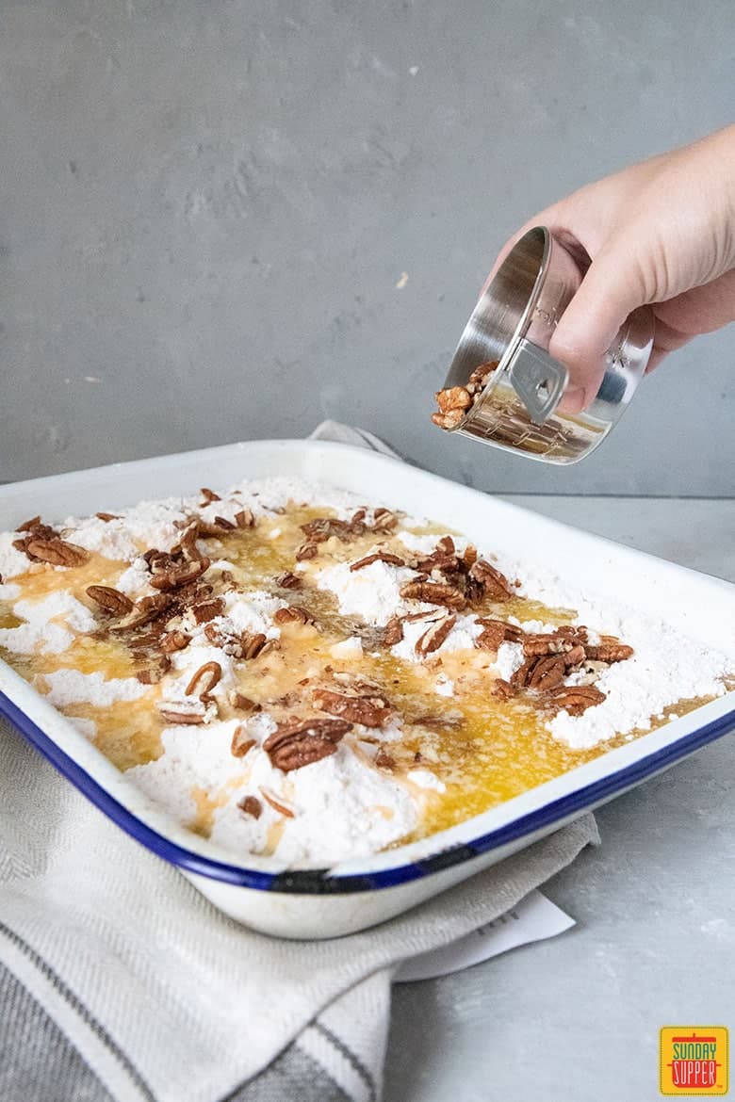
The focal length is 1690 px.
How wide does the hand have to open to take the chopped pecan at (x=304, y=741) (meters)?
0.014m
